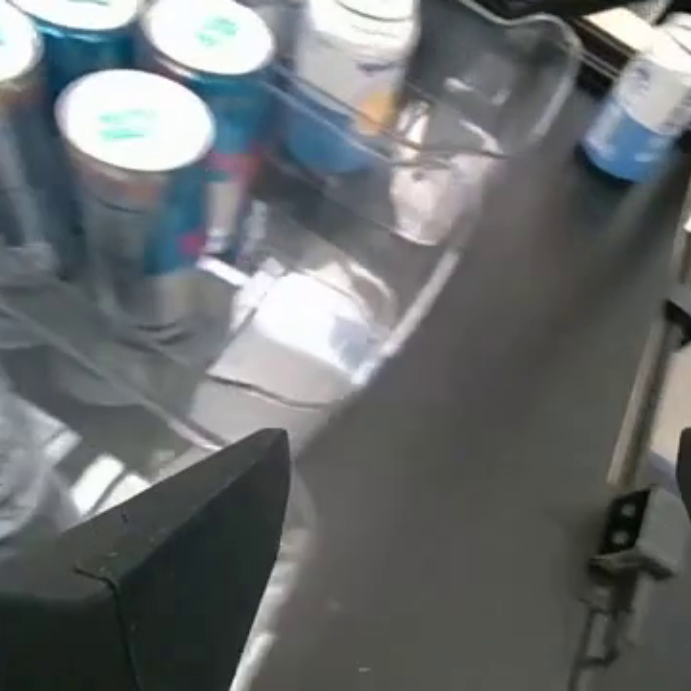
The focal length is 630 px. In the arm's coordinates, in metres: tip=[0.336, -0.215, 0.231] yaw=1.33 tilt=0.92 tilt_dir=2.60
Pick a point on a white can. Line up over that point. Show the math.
White can: at (357, 37)
Spot straight below the gripper: (274, 614)
Offset right in the image ≈ -0.005 m, ignoring height (the point only appears right of the landing spot because of the viewpoint)
Offset up in the image ≈ 0.290 m
Image right, in the arm's axes = (cos(yaw), sin(yaw)) = (cos(1.33), sin(1.33)) = (0.238, 0.971)
Image up, in the arm's axes = (-sin(yaw), cos(yaw)) = (-0.971, 0.238)
Move = offset right × image right + offset up × image up = -0.005 × (0.238, 0.971) + 0.290 × (-0.971, 0.238) = (-0.283, 0.064) m
Goal = tip + move = (0.336, -0.215) + (-0.283, 0.064) = (0.053, -0.151) m
Length of the move = √((-0.283)² + 0.064²) = 0.290 m
Lined up before the move (within 0.02 m)? 0.290 ≥ 0.02, so no
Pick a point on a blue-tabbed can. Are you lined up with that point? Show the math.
Blue-tabbed can: at (210, 45)
Spot straight below the gripper: (274, 614)
Offset right in the image ≈ -0.075 m
Offset up in the image ≈ 0.211 m
Image right, in the arm's axes = (cos(yaw), sin(yaw)) = (cos(1.33), sin(1.33)) = (0.238, 0.971)
Image up, in the arm's axes = (-sin(yaw), cos(yaw)) = (-0.971, 0.238)
Move = offset right × image right + offset up × image up = -0.075 × (0.238, 0.971) + 0.211 × (-0.971, 0.238) = (-0.223, -0.023) m
Goal = tip + move = (0.336, -0.215) + (-0.223, -0.023) = (0.113, -0.238) m
Length of the move = √((-0.223)² + (-0.023)²) = 0.224 m
Lined up (within 0.02 m)? 0.224 ≥ 0.02, so no
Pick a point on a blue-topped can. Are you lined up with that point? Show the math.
Blue-topped can: at (85, 27)
Spot straight below the gripper: (274, 614)
Offset right in the image ≈ -0.122 m
Offset up in the image ≈ 0.201 m
Image right, in the arm's axes = (cos(yaw), sin(yaw)) = (cos(1.33), sin(1.33)) = (0.238, 0.971)
Image up, in the arm's axes = (-sin(yaw), cos(yaw)) = (-0.971, 0.238)
Move = offset right × image right + offset up × image up = -0.122 × (0.238, 0.971) + 0.201 × (-0.971, 0.238) = (-0.224, -0.071) m
Goal = tip + move = (0.336, -0.215) + (-0.224, -0.071) = (0.112, -0.286) m
Length of the move = √((-0.224)² + (-0.071)²) = 0.235 m
Lined up (within 0.02 m)? 0.235 ≥ 0.02, so no
